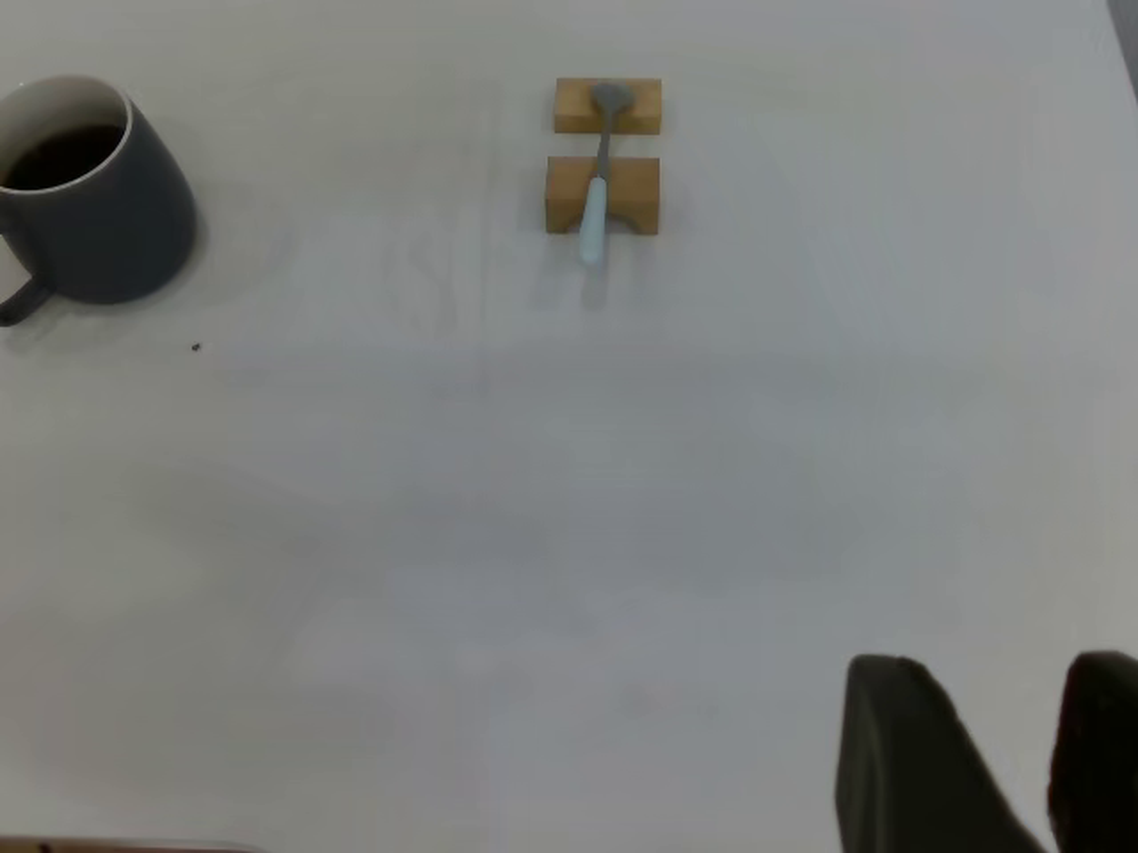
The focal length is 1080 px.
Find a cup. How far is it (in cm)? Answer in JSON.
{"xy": [96, 199], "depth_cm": 51.6}
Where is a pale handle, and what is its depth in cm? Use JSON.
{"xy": [598, 191], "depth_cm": 56.0}
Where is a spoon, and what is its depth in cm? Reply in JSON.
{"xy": [614, 98], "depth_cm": 62.6}
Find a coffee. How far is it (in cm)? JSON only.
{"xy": [68, 155], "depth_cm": 56.4}
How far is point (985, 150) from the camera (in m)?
0.617
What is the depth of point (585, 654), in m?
0.474
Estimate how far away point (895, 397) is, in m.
0.538
